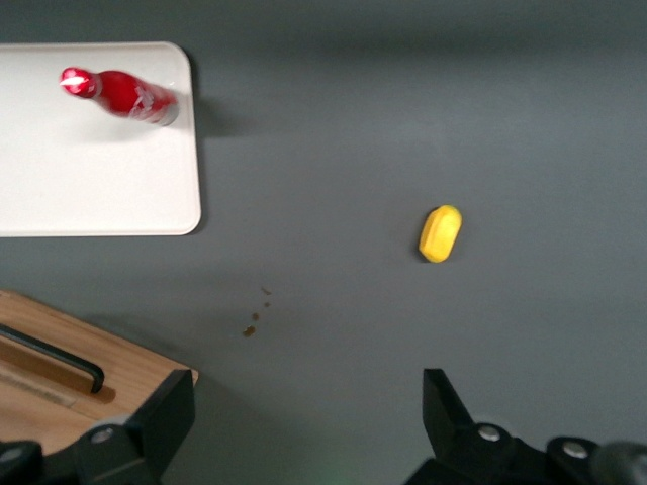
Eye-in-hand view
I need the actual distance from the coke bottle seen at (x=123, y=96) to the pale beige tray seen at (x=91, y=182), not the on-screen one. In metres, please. About 0.204 m, straight-line.
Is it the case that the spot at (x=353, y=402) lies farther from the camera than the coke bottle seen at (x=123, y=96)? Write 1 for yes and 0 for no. 1
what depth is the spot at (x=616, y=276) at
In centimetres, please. About 59.6 cm.
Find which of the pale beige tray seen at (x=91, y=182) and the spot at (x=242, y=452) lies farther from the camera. The spot at (x=242, y=452), by depth.
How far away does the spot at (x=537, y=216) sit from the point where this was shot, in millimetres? I'd estimate 578 mm.
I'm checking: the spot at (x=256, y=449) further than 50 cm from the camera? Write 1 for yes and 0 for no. 1
